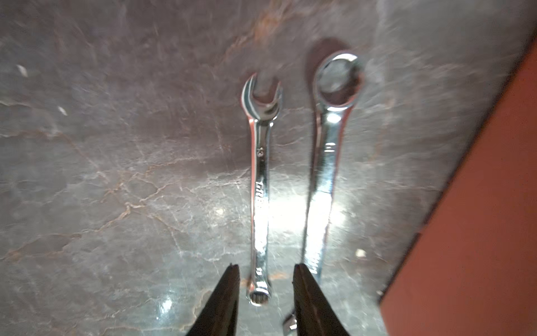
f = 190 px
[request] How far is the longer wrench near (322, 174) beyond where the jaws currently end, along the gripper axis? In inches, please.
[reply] For the fingertips to be even with the longer wrench near (322, 174), the arm must advance 2.0 in.
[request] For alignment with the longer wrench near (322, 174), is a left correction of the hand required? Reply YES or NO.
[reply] NO
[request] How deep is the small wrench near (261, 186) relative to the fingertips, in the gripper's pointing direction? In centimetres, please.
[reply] The approach-axis offset between the TCP and the small wrench near (261, 186) is 5.2 cm.
